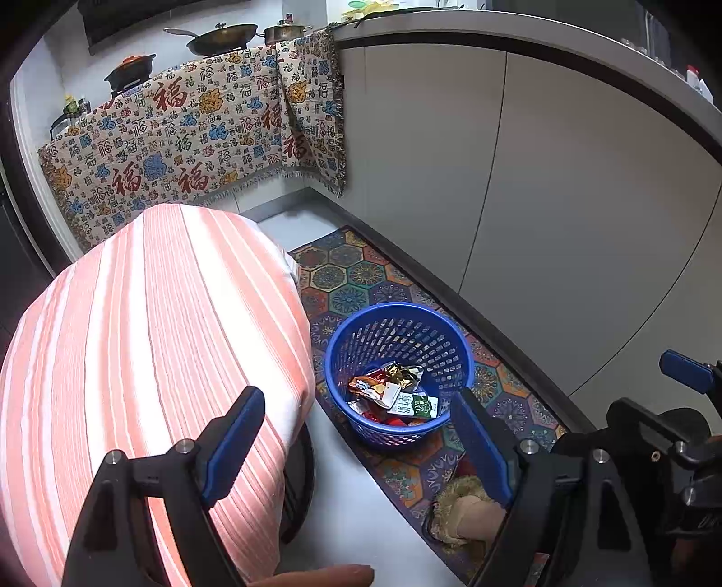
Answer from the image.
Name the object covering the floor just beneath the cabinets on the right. It is a rug with a colourful hexagon pattern.
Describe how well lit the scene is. The scene is fairly evenly lit, with enough light to see the objects clearly.
The patterned rug at x=352, y=280 — depth? (in cm) Tell me briefly. Depth: 91.4cm.
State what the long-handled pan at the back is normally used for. It is normally used for cooking or frying food on a stove.
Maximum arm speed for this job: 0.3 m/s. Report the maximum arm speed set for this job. The maximum arm speed is 0.3 m/s.
